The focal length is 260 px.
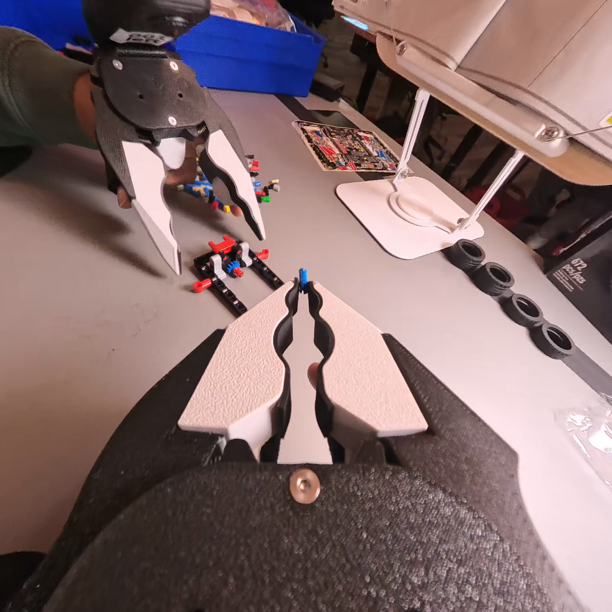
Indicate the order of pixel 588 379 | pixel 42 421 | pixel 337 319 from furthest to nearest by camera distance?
1. pixel 588 379
2. pixel 42 421
3. pixel 337 319

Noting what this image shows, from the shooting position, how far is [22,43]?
208 millimetres

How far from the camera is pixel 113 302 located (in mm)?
214

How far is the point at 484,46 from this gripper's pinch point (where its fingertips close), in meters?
0.305

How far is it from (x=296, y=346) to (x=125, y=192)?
0.625ft

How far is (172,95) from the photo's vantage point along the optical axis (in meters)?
0.202

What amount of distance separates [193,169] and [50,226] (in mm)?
143

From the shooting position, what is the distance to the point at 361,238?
0.344 meters

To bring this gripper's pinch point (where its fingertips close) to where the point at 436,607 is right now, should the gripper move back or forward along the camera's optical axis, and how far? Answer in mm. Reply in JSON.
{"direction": "back", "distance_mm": 116}

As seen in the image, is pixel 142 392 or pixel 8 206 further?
pixel 8 206

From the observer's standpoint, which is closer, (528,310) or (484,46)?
(484,46)

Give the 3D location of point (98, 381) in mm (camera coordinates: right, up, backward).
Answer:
(-145, -53, -180)

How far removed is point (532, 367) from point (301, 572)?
0.352m

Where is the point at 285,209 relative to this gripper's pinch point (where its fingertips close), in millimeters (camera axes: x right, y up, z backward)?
(-27, 114, -189)

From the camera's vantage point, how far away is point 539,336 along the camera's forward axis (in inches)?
11.91

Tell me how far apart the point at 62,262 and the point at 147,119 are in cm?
14.1

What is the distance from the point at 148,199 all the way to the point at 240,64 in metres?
0.475

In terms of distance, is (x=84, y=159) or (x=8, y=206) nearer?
(x=8, y=206)

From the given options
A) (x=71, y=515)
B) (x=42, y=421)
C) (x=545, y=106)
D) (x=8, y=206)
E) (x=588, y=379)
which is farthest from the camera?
(x=588, y=379)

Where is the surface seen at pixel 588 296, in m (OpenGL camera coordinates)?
(0.393, 0.014, -0.357)

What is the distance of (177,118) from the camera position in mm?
205

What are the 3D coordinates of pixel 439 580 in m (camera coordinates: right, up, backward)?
(0.020, -0.042, -0.039)

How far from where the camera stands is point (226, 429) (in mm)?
63

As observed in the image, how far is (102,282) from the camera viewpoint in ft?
0.729

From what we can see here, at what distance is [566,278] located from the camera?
37.7 cm

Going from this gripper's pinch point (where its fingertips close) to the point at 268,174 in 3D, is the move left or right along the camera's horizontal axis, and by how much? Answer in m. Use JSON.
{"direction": "left", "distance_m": 0.055}

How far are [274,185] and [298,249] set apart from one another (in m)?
0.116
